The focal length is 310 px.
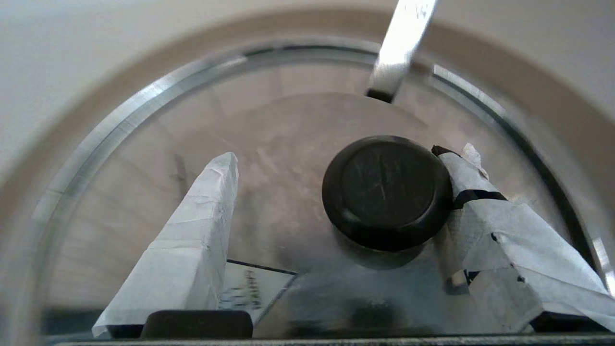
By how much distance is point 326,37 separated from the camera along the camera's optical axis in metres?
0.181

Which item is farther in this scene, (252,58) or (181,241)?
(252,58)

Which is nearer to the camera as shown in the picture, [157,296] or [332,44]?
[157,296]

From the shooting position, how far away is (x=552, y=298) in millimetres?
64

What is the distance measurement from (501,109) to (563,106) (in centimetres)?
4.3

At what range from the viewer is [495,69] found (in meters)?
0.177

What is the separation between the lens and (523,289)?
6.8 centimetres

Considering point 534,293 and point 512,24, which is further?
point 512,24

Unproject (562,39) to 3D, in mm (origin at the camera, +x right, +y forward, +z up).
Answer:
(154, 186, 81)

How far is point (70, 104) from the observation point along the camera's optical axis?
173 mm

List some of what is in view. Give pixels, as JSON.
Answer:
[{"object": "black knob", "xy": [387, 190]}]

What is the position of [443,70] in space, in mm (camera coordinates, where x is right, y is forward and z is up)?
(75, 172, 58)

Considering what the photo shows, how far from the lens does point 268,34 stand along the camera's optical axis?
18.9 centimetres

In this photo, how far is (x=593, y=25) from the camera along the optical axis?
19.0 centimetres

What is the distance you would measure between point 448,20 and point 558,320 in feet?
0.636

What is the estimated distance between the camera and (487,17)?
200 mm

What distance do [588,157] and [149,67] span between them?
0.239 metres

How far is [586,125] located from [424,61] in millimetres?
87
